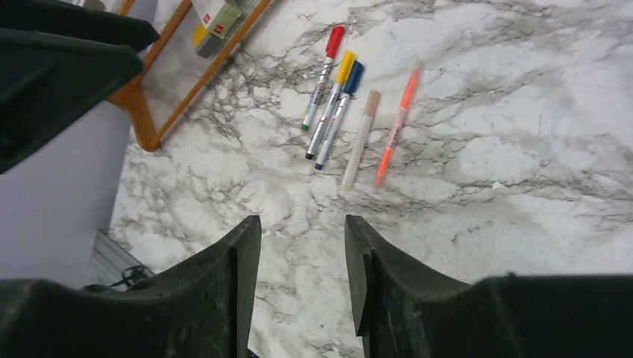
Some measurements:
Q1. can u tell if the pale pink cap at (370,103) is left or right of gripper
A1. Right.

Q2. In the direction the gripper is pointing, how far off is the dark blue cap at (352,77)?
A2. Approximately 268 mm.

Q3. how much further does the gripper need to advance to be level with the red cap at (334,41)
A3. Approximately 323 mm.

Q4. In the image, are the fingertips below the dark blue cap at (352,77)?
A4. Yes.

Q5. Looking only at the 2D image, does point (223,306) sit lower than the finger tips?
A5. Yes.

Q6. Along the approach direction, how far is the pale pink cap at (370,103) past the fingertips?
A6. Approximately 234 mm.

